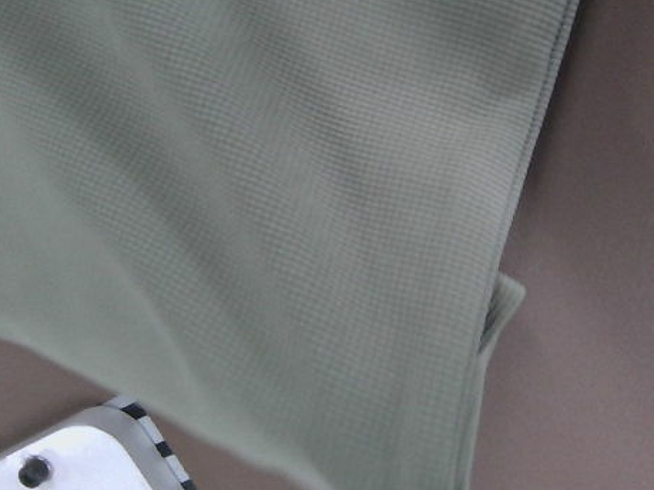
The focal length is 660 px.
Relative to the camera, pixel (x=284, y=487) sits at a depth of 26.9 cm.
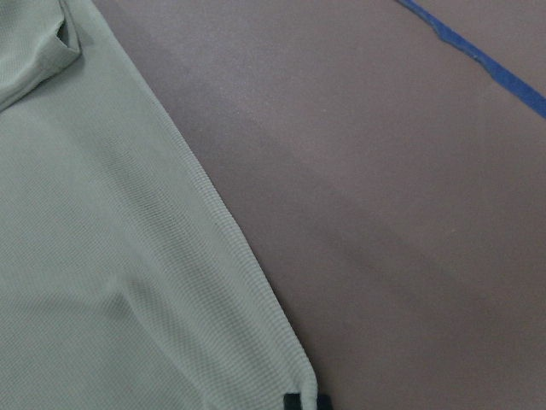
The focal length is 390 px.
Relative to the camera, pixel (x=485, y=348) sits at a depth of 19.8 cm.
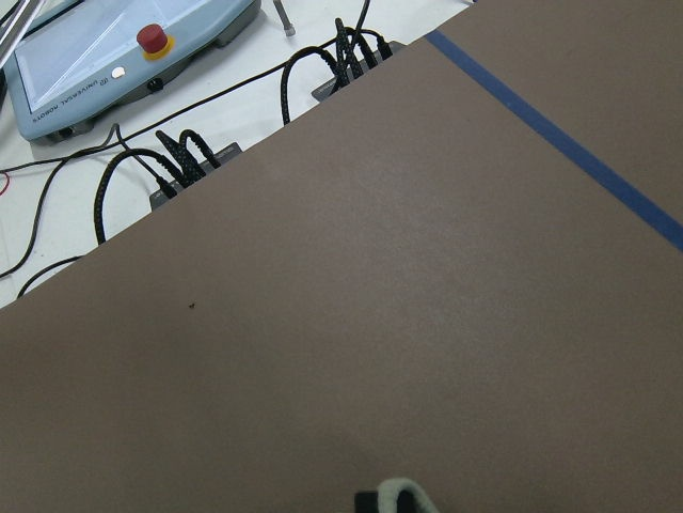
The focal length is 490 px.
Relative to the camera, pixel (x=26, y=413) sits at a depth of 26.7 cm.
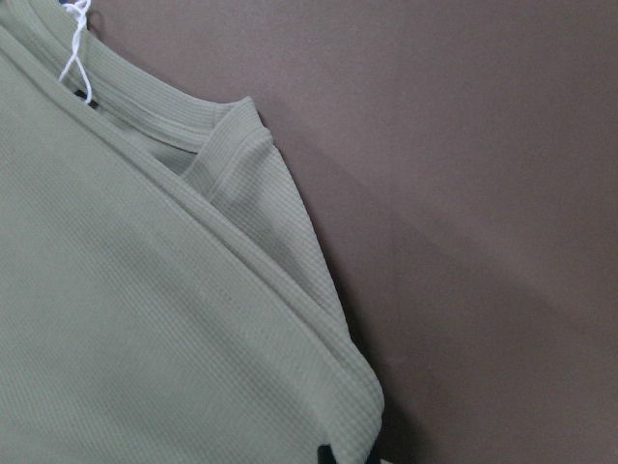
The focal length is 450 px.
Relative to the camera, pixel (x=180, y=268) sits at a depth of 19.1 cm.
